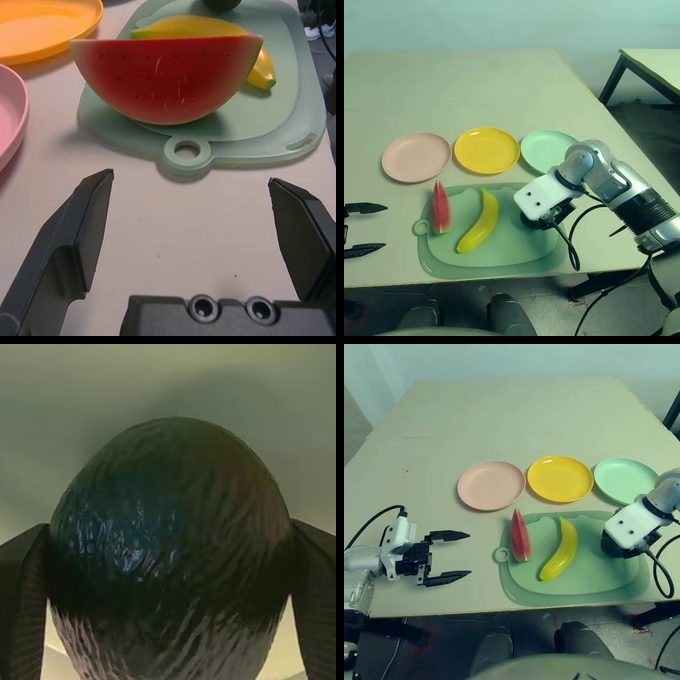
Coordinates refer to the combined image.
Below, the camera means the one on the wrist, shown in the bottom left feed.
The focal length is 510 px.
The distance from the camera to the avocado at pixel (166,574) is 10 centimetres.
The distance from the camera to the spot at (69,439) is 15 centimetres.
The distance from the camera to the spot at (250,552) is 10 centimetres.
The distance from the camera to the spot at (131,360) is 14 centimetres.
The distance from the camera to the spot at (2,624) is 8 centimetres.
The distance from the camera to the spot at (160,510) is 10 centimetres.
